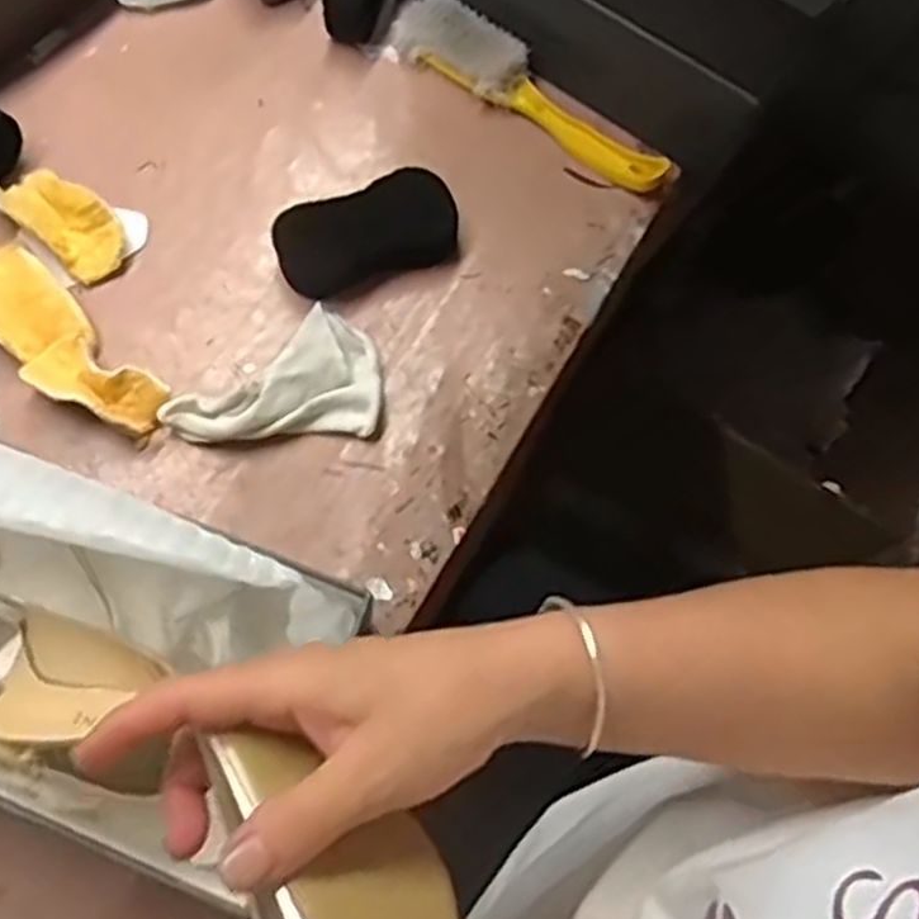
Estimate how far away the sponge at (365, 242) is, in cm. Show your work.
Edge pixels: (277, 260), (457, 206)
Actual span ~ 13.0 cm
Span in the image = sqrt((457 - 277)**2 + (260 - 206)**2) = 188 px
Focal length ~ 930 px
Depth = focal length * actual span / span in the image = 930 * 13.0 / 188 = 64.3 cm
